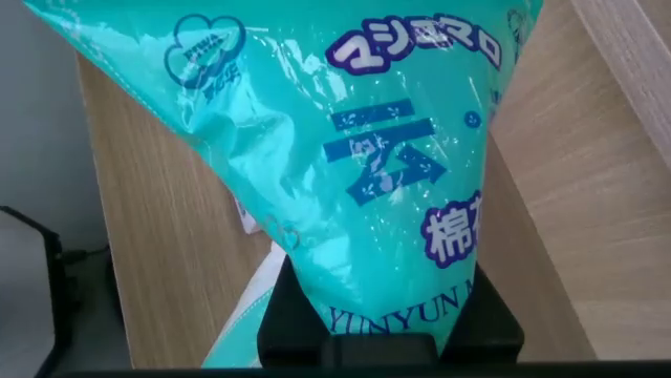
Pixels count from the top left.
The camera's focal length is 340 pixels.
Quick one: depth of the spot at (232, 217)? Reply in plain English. Looks like 0.325 m.
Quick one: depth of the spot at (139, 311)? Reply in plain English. Looks like 0.279 m.
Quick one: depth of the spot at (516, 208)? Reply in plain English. Looks like 0.440 m.
